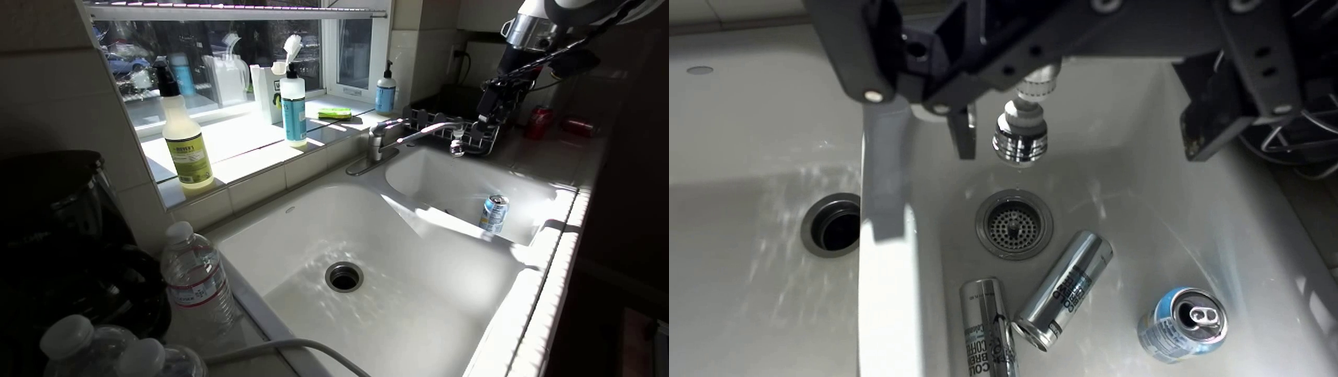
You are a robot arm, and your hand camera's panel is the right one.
i need the depth for the spot at column 1039, row 248
17.0 in
What's the z-distance of the spot at column 1020, row 290 from the camera?
16.1 in
How far would I have to move to get from the spot at column 1039, row 248 to the spot at column 1020, row 290 in a straight line?
2.1 in
